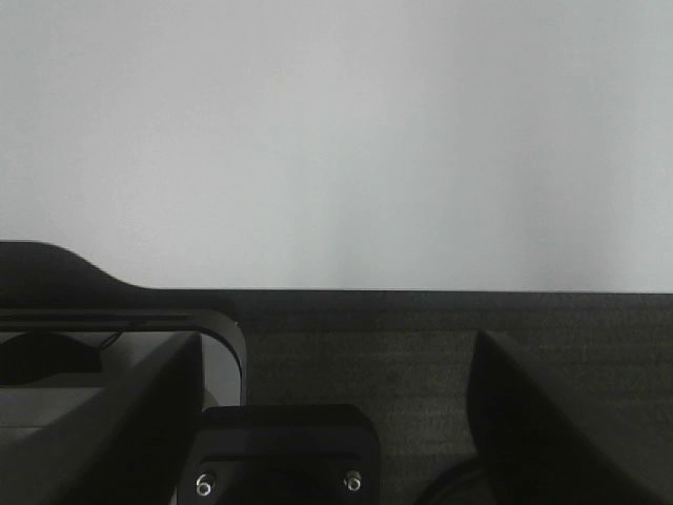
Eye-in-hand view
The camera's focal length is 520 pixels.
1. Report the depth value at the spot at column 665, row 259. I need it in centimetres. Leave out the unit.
29
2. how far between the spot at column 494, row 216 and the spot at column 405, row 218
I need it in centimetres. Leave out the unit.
5
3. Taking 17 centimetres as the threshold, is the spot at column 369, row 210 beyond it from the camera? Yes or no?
yes
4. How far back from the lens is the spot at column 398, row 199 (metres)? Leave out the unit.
0.27
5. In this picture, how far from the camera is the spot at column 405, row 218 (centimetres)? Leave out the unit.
27
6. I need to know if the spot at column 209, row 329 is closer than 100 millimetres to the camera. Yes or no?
no
